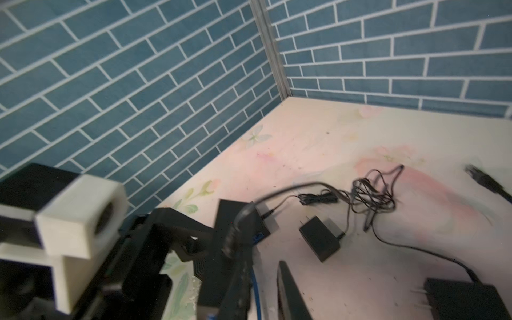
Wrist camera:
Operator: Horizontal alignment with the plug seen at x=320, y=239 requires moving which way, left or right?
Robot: right
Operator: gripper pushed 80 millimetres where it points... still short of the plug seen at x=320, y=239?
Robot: Yes
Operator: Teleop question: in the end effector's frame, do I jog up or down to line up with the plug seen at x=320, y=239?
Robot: Down
